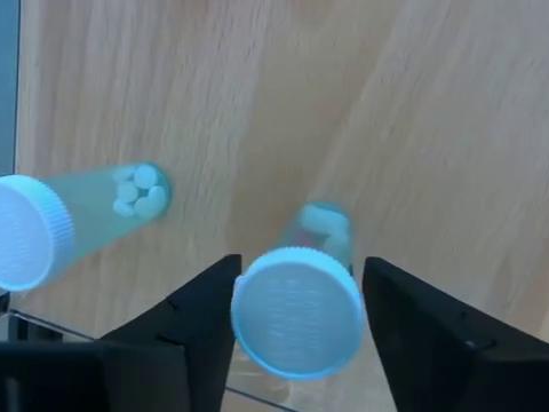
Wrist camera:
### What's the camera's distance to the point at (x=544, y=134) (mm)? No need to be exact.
About 110 millimeters.

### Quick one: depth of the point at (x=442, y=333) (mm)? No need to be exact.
About 64 millimeters.

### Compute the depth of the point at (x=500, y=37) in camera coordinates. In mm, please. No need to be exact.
About 106 millimeters.

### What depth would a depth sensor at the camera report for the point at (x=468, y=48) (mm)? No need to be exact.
About 109 millimeters.

